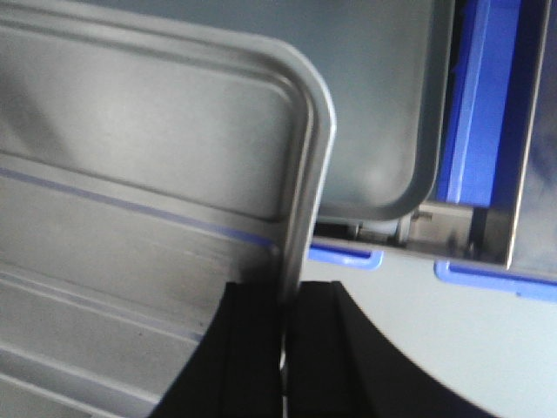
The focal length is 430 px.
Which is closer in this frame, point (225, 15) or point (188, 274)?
point (188, 274)

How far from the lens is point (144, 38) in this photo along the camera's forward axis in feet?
0.422

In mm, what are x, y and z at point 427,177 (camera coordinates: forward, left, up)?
(273, -95, 11)

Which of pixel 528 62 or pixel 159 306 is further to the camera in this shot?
pixel 528 62

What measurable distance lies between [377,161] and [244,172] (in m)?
0.175

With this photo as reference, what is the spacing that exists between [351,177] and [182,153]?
0.172 metres

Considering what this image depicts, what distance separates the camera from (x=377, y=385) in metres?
0.068

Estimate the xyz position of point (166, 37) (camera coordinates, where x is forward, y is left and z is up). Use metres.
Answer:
(0.125, 0.032, 0.046)

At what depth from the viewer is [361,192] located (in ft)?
0.947

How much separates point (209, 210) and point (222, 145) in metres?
0.022

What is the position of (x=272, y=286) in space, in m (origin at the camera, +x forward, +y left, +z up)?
(0.112, 0.001, -0.024)

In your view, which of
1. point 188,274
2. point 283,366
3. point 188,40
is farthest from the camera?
point 188,274

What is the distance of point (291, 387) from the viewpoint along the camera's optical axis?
7.6 cm

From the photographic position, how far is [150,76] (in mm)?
137

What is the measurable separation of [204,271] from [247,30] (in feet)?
0.689

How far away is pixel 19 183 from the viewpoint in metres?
0.161

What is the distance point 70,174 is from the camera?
0.154 m

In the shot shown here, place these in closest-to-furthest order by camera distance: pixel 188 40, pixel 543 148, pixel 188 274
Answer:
1. pixel 188 40
2. pixel 188 274
3. pixel 543 148

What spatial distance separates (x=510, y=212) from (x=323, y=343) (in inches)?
8.68

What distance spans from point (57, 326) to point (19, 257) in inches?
1.22

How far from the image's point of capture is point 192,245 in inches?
5.65

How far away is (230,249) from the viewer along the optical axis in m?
0.137

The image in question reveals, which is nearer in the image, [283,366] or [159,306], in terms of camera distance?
[283,366]
